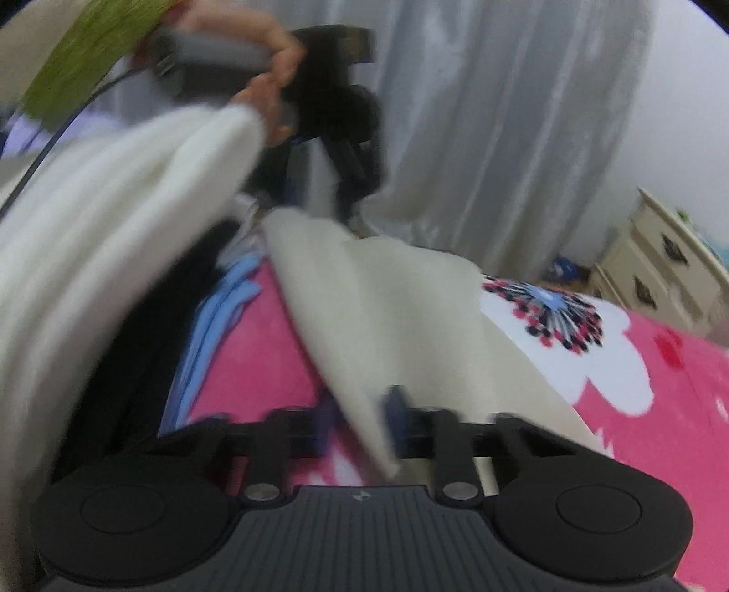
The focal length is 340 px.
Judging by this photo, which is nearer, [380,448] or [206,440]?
[206,440]

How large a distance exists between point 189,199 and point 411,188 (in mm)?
1037

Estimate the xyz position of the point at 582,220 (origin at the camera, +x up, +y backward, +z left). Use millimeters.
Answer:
(359, -1082, -851)

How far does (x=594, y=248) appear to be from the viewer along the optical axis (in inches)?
45.28

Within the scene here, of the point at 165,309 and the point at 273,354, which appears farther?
the point at 273,354

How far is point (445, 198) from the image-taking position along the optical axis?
3.559 feet

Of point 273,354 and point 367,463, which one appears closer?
point 367,463

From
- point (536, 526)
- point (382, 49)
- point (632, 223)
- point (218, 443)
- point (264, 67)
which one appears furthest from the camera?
point (632, 223)

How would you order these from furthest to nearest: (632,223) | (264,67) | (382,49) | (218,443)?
(632,223), (382,49), (264,67), (218,443)

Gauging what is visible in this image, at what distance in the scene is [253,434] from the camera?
0.084 meters

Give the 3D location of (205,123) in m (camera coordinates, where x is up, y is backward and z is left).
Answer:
(0.081, -0.119, 0.067)

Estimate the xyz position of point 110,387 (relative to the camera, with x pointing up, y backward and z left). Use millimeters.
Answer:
(-28, -100, 94)

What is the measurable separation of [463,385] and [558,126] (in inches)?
42.79

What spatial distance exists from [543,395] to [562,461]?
0.338ft

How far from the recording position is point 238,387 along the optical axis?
14.8 cm

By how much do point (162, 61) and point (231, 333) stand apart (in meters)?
0.172

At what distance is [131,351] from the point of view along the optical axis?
0.366ft

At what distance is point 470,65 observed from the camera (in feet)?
2.482

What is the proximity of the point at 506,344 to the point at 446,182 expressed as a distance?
38.76 inches

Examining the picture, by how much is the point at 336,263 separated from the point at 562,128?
1070mm

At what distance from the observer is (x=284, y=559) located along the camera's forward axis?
41mm

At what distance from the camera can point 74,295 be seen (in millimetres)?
78

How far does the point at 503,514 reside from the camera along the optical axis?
51 mm
